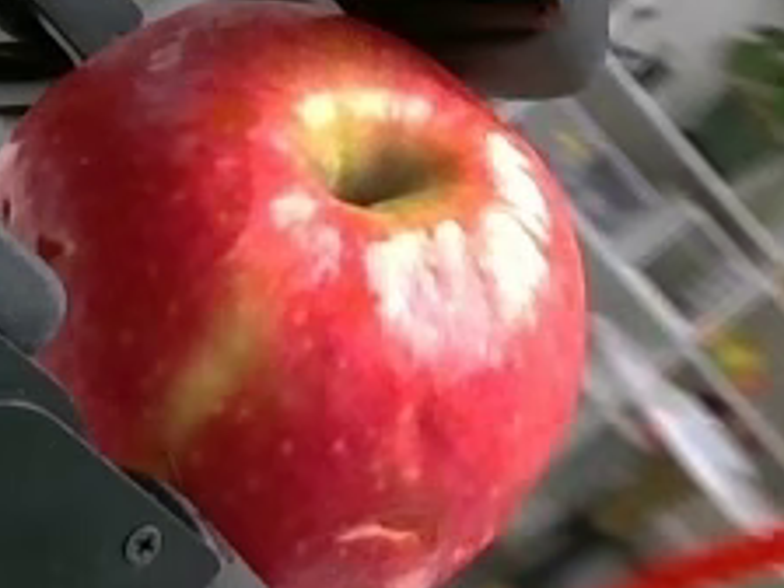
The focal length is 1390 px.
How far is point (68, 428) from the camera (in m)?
0.095
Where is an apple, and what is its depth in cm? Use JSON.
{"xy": [313, 250], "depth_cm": 12.2}
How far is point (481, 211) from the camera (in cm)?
13.4
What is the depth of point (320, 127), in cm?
13.1
